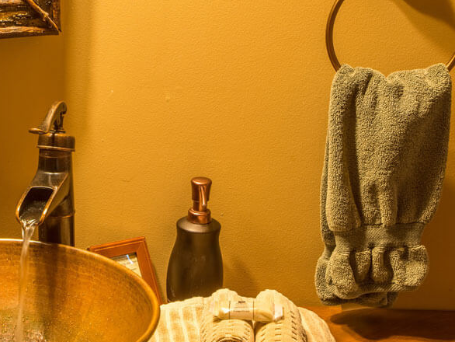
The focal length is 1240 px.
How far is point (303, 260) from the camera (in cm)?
175.2
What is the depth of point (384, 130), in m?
1.539
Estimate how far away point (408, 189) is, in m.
1.587
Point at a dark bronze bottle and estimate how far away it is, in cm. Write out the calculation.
Location: (195, 248)
Edges: (190, 296), (203, 176)
Size in the image = sqrt((203 - 190)^2 + (296 - 176)^2) = 121 px
Real size: about 15.8 cm
Depth = focal length * real size / size in the image = 1240 * 15.8 / 121 = 161.9 cm
